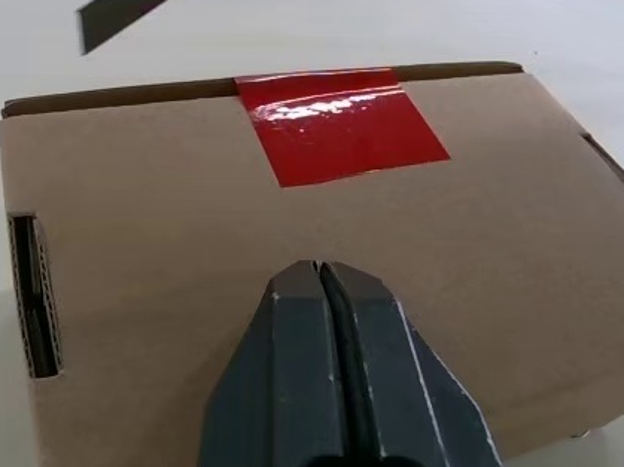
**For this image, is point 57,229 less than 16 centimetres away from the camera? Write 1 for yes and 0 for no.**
1

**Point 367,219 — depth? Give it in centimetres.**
12.1

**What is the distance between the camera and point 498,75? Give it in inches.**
6.9

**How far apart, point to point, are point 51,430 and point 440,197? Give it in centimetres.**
8.9

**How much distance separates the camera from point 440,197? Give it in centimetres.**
13.0

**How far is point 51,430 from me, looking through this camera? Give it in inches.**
3.2

